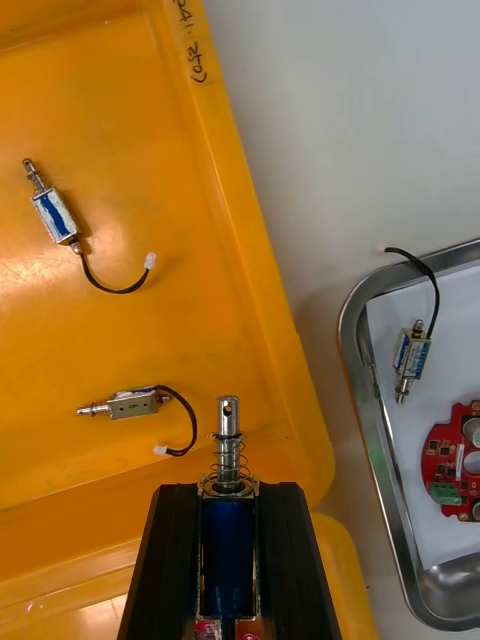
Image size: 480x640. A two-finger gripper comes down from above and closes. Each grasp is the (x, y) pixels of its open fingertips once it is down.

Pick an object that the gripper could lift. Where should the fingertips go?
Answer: [[59, 262], [98, 207]]

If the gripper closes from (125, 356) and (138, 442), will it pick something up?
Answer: Yes

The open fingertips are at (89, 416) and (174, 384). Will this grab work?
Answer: No

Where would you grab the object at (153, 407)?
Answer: [[86, 385], [209, 430]]

